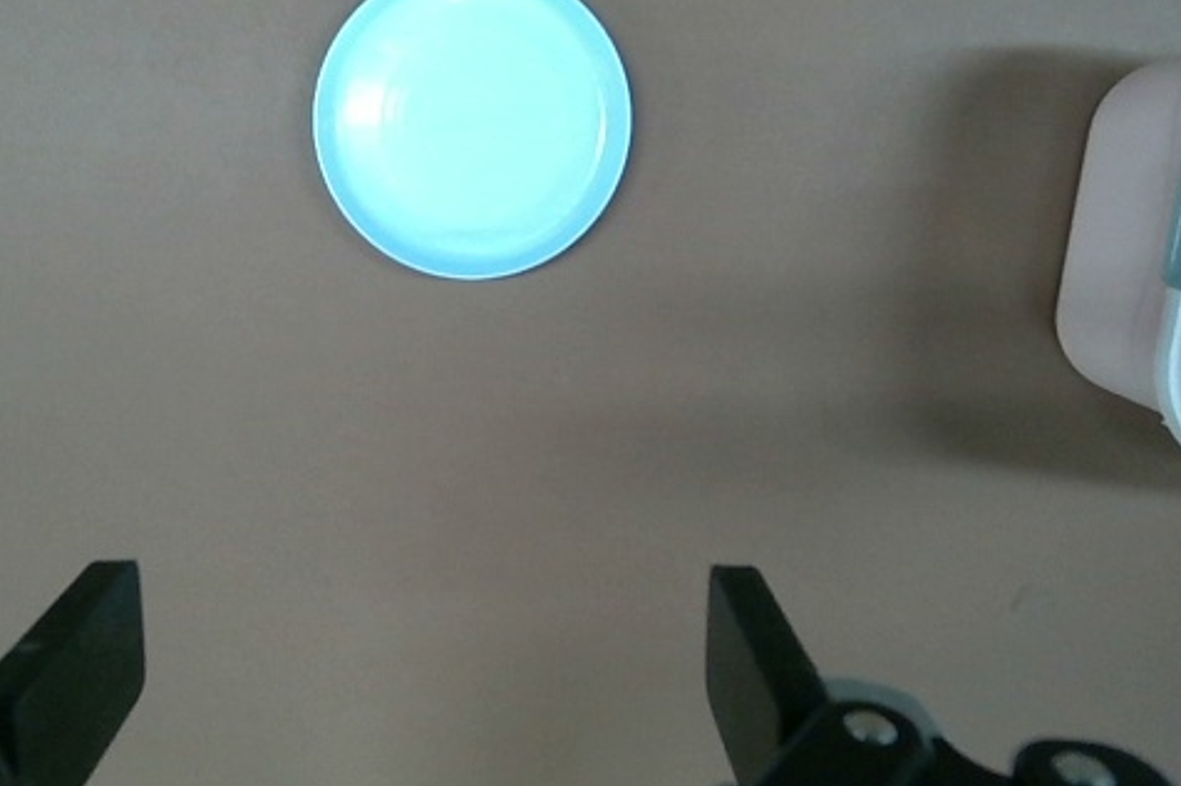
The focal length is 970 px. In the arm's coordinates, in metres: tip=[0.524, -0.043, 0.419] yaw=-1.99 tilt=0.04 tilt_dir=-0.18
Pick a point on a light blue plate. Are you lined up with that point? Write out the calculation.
Light blue plate: at (472, 95)
Going straight down, the gripper lands at: (476, 326)
Gap right in the image ≈ 0.000 m
Gap up in the image ≈ 0.139 m
Image right, in the arm's axes = (cos(yaw), sin(yaw)) = (cos(-1.99), sin(-1.99)) = (-0.407, -0.913)
Image up, in the arm's axes = (-sin(yaw), cos(yaw)) = (0.913, -0.407)
Move = gap right * image right + gap up * image up = 0.000 * (-0.407, -0.913) + 0.139 * (0.913, -0.407) = (0.127, -0.057) m
New position = tip + move = (0.524, -0.043) + (0.127, -0.057) = (0.651, -0.100) m
Distance to move = sqrt(0.127^2 + (-0.057)^2) = 0.139 m
Lined up (within 0.02 m)? 0.139 >= 0.02, so no
